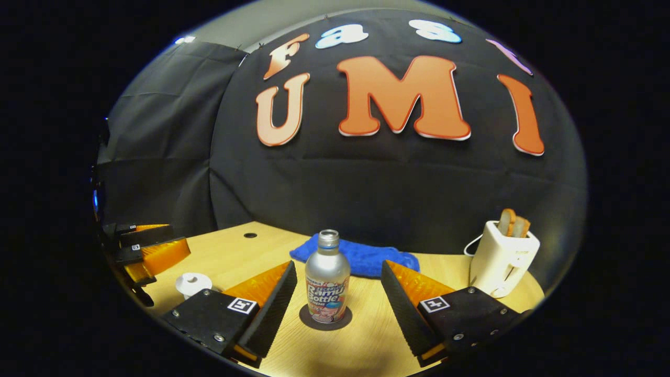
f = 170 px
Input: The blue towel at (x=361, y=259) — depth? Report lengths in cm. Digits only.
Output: 36.7
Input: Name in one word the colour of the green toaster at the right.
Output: White
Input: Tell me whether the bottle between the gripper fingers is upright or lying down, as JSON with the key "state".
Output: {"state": "upright"}
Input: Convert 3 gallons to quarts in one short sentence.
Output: 3 gallons is 12 quarts.
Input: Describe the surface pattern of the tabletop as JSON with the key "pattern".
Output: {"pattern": "wood grain"}
